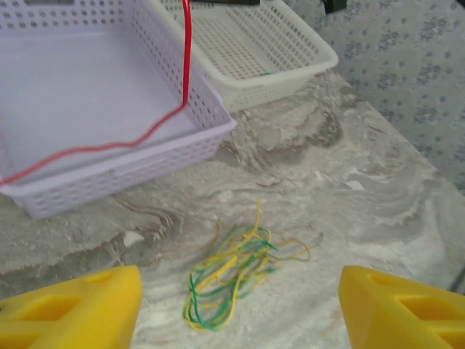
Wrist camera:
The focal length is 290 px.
Query: If the gripper heads right from where it is now, is it moving away from the white basket near (261, 81)? Format: JSON
Result: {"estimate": false}
Query: To close up the space between the gripper and the purple basket near (117, 171), which way should the gripper move sideways? Format: JSON
Result: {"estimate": "left"}
Query: Which way, up or down in the image, would the white basket near (261, 81) have to slide to end up at the purple basket near (117, 171)? Format: JSON
Result: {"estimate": "down"}
Query: Will moving the gripper forward by 5.7 inches overshoot the white basket near (261, 81) at the fingertips? Format: JSON
Result: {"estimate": false}
